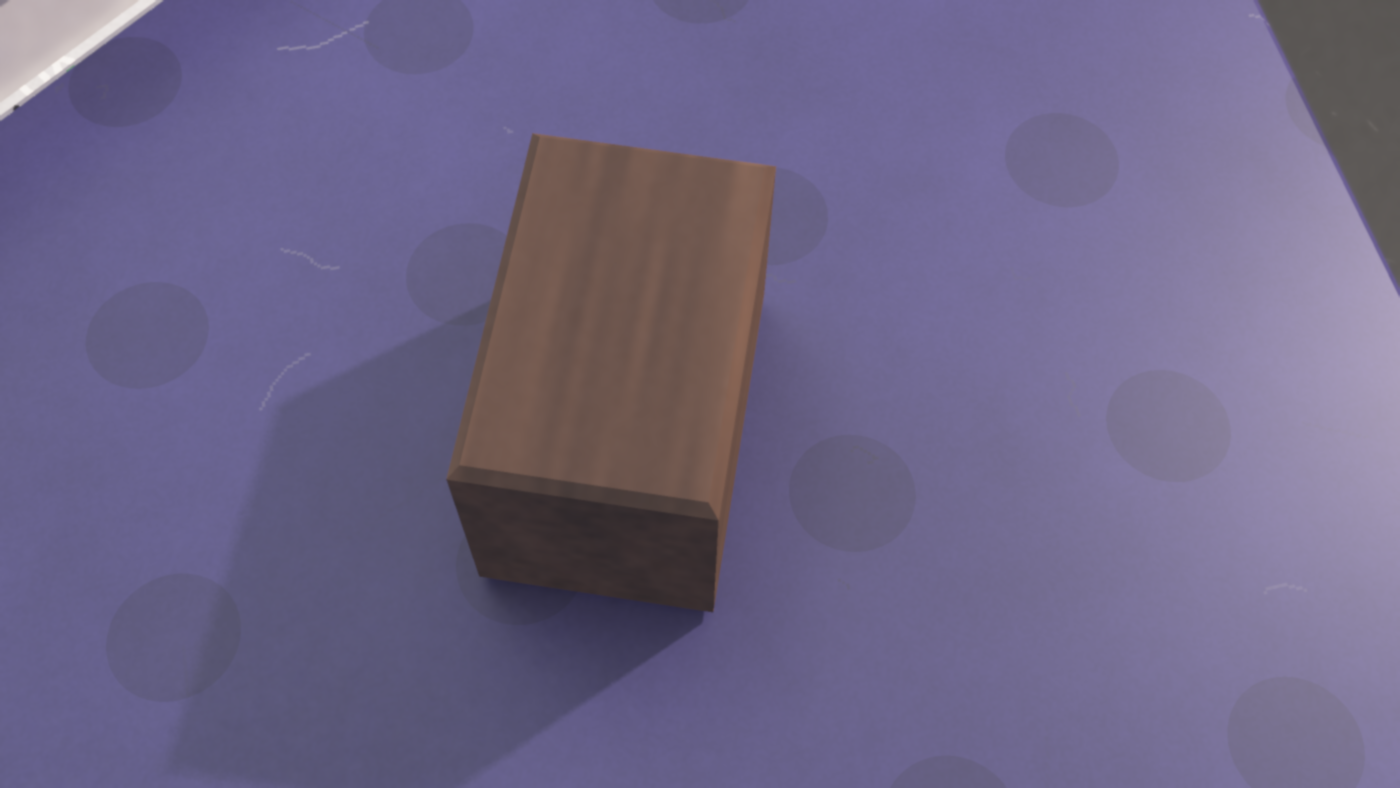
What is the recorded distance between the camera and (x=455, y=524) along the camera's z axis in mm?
225

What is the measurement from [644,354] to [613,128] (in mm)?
72

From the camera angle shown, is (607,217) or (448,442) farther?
(448,442)

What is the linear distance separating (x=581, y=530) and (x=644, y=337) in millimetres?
25

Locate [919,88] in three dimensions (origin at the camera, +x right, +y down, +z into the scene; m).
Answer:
(0.036, -0.050, 0.260)

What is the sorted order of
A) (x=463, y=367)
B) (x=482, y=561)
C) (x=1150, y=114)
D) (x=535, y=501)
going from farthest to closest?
1. (x=1150, y=114)
2. (x=463, y=367)
3. (x=482, y=561)
4. (x=535, y=501)

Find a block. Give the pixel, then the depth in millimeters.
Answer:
[615, 372], 194 millimeters

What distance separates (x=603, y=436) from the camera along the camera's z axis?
19.0 centimetres

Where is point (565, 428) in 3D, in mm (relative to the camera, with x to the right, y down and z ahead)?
(-16, 4, 191)

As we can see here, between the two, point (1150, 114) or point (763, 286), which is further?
point (1150, 114)

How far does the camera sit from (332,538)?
0.22m

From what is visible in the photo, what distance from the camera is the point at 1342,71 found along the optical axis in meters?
1.02

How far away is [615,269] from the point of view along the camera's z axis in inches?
7.90

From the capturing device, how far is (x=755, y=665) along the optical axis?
0.22 meters

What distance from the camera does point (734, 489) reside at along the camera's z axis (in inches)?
8.97

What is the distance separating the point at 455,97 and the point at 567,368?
82 mm

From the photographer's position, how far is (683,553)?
199 millimetres

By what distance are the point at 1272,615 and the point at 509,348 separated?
4.44 inches
